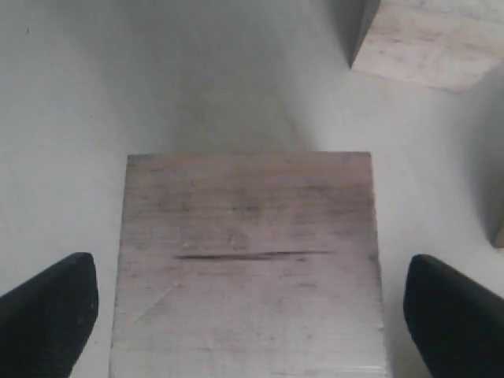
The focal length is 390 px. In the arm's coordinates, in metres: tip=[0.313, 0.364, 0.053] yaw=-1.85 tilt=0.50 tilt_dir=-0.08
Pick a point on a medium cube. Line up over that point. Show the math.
Medium cube: pixel (430, 38)
Where the gripper would land: (249, 276)
Offset right in the picture: about 0.073 m
Offset up in the picture: about 0.097 m
Picture right, in the arm's axes = (cos(yaw), sin(yaw)) = (cos(-1.85), sin(-1.85)) = (-0.276, -0.961)
Picture up, in the arm's axes = (-sin(yaw), cos(yaw)) = (0.961, -0.276)
Move = offset right * picture right + offset up * picture up = 0.073 * (-0.276, -0.961) + 0.097 * (0.961, -0.276) = (0.073, -0.097) m
Target = tip + move = (0.313, 0.364) + (0.073, -0.097) = (0.386, 0.267) m
Length of the move = sqrt(0.073^2 + (-0.097)^2) = 0.121 m
Lined up already (within 0.02 m)? 0.121 >= 0.02, so no
